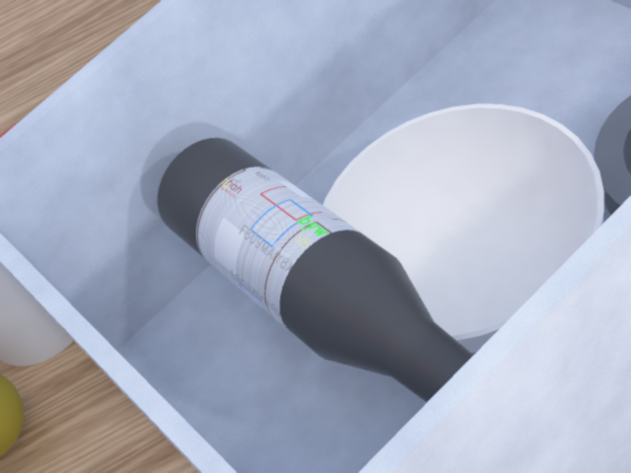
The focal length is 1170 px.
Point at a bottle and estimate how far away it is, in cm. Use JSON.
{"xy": [306, 266], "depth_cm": 54.8}
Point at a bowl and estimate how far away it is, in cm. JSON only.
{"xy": [474, 209], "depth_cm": 67.7}
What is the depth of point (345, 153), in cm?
74.8
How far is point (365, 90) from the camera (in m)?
0.746
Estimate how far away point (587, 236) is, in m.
0.613
